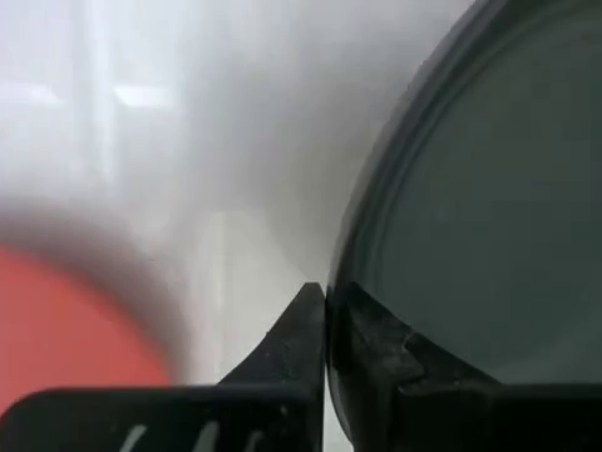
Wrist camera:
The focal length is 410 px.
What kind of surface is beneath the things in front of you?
It is a glossy white or pale surface that reflects light.
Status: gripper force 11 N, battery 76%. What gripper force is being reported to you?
11 N
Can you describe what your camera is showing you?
Two dark gripper fingers are closed around the rim of a dark grey-green round dish, with a round red object at the left on a shiny pale surface.
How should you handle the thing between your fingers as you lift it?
Keep a firm grip on the rim and lift slowly so the dish doesn't tip or slip.
Where along the depth axis is the spot at (183, 200), counting from the camera?
Approximately 19.3 centimeters.
How much distance separates the camera from the spot at (592, 250)?
Approximately 15.0 centimeters.
Tell me whether the spot at (320, 222) is closer to the camera than the spot at (384, 388).
No.
Which is farther out, the point near (528, 215) or the red plate near (1, 313)?
The red plate.
